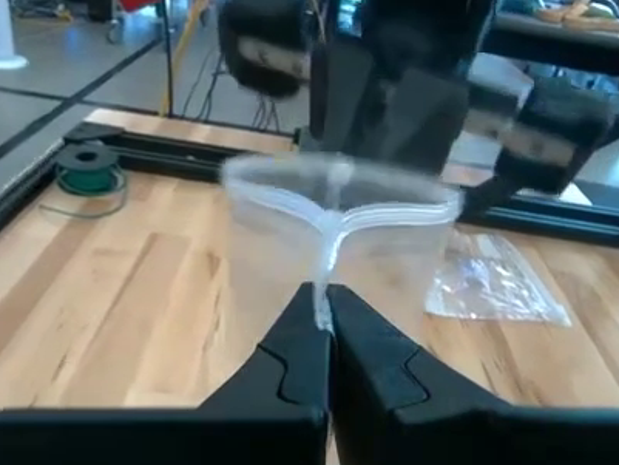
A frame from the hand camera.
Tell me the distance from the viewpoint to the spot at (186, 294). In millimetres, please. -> Roughly 446 mm from the viewpoint.
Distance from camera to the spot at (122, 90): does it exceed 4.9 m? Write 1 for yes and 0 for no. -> 0
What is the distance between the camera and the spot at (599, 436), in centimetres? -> Approximately 3.7 cm.
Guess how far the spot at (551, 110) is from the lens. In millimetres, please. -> The camera is 213 mm from the spot at (551, 110).
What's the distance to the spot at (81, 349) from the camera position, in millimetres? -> The depth is 373 mm.
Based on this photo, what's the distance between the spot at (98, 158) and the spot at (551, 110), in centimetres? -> 49.9 cm
